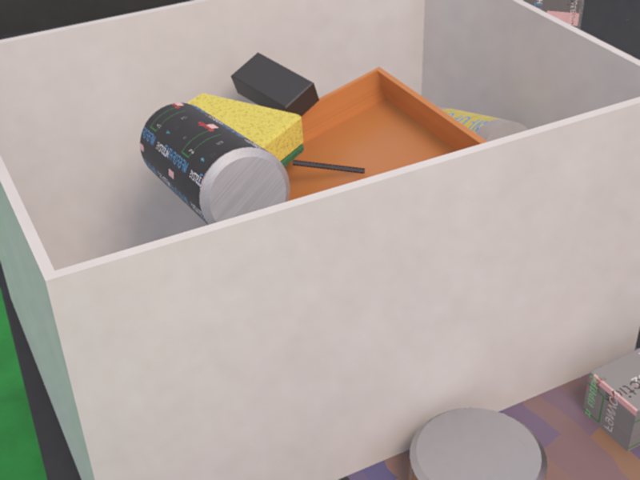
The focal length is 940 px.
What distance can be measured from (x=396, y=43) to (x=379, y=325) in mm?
350

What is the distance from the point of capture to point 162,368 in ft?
1.628

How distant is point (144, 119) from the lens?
749mm

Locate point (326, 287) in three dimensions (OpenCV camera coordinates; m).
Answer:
(0.003, 0.026, 0.521)

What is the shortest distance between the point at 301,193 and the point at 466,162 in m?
0.173

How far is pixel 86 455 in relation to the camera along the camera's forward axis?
51.7cm

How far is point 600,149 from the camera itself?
569 millimetres

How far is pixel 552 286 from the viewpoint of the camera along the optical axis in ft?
2.021

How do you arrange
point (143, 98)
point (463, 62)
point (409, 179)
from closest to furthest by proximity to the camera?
point (409, 179) → point (143, 98) → point (463, 62)

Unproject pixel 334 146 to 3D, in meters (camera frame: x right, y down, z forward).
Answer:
(0.010, -0.070, 0.703)

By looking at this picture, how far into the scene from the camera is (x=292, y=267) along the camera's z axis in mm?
502

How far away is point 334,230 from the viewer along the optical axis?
503mm

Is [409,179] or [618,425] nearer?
[409,179]

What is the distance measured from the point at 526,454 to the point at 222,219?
24.1 centimetres

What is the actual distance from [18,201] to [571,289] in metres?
0.357

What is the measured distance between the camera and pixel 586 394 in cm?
64.7

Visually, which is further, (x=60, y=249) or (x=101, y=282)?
(x=60, y=249)

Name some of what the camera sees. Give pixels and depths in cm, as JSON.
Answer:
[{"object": "box", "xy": [274, 86], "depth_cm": 70.0}]
